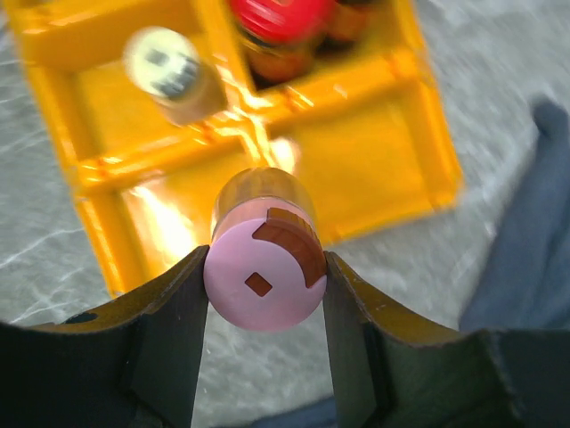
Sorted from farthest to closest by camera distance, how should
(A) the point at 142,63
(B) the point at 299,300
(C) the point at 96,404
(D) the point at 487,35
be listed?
(D) the point at 487,35, (A) the point at 142,63, (B) the point at 299,300, (C) the point at 96,404

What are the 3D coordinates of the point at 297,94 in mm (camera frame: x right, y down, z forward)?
(10, -96, 276)

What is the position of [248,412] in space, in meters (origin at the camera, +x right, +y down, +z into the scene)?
(-0.039, 0.214, 0.379)

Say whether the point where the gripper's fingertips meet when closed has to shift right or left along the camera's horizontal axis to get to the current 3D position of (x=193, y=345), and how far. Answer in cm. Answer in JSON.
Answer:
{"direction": "left", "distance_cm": 2.3}

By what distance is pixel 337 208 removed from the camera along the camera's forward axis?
361 millimetres

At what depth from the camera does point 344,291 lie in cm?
9.9

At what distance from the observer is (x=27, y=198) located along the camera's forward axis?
0.351 meters

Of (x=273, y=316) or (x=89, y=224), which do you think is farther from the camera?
(x=89, y=224)

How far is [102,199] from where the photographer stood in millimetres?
327

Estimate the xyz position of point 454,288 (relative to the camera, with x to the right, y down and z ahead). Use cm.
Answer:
(18.6, 7.8, 37.7)

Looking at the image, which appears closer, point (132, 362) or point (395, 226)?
point (132, 362)

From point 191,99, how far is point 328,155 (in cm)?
15.1

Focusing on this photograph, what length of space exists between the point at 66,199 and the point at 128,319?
0.339 metres

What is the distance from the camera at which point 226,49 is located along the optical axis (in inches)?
10.70

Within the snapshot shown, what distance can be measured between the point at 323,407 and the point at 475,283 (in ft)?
0.698

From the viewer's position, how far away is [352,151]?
0.358 meters

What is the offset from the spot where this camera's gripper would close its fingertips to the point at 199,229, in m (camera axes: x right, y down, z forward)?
(-0.080, -0.004, 0.209)

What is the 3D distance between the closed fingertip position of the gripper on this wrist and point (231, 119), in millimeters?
162

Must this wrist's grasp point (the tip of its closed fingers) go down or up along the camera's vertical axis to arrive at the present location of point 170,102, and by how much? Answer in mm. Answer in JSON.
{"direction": "up", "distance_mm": 102}

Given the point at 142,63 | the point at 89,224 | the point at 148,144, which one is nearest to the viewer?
the point at 142,63

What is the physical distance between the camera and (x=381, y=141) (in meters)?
0.358

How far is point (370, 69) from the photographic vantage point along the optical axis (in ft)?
0.909

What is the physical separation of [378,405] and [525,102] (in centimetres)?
41.3

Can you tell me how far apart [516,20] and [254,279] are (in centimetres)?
40.8

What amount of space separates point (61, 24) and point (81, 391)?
306 mm

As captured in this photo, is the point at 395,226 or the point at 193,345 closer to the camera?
the point at 193,345

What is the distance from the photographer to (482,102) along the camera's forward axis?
0.362m
